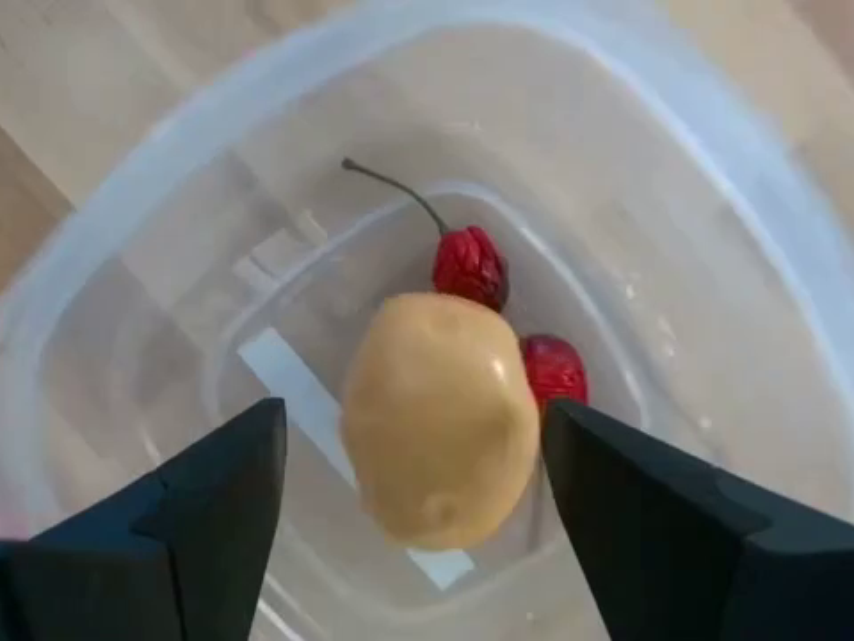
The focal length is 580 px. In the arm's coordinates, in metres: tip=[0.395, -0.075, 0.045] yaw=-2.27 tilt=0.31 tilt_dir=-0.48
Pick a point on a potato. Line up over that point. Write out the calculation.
Potato: pixel (440, 419)
Going straight down, the gripper lands at: (418, 422)
Offset right in the picture ≈ 0.004 m
Offset up in the picture ≈ 0.002 m
Picture right, in the arm's axes = (cos(yaw), sin(yaw)) = (cos(-2.27), sin(-2.27)) = (-0.644, -0.765)
Picture up, in the arm's axes = (-sin(yaw), cos(yaw)) = (0.765, -0.644)
Move = offset right × picture right + offset up × picture up = 0.004 × (-0.644, -0.765) + 0.002 × (0.765, -0.644) = (-0.001, -0.004) m
New position = tip + move = (0.395, -0.075) + (-0.001, -0.004) = (0.394, -0.079) m
Distance to move = √((-0.001)² + (-0.004)²) = 0.004 m
Lined up before the move (within 0.02 m)? 0.004 < 0.02, so yes
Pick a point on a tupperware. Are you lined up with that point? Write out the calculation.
Tupperware: pixel (107, 267)
Going straight down, the gripper lands at: (418, 422)
Offset right in the picture ≈ -0.086 m
Offset up in the picture ≈ 0.031 m
Picture right, in the arm's axes = (cos(yaw), sin(yaw)) = (cos(-2.27), sin(-2.27)) = (-0.644, -0.765)
Picture up, in the arm's axes = (-sin(yaw), cos(yaw)) = (0.765, -0.644)
Move = offset right × picture right + offset up × picture up = -0.086 × (-0.644, -0.765) + 0.031 × (0.765, -0.644) = (0.079, 0.046) m
New position = tip + move = (0.395, -0.075) + (0.079, 0.046) = (0.474, -0.029) m
Distance to move = √(0.079² + 0.046²) = 0.091 m
Lined up (within 0.02 m)? 0.091 ≥ 0.02, so no
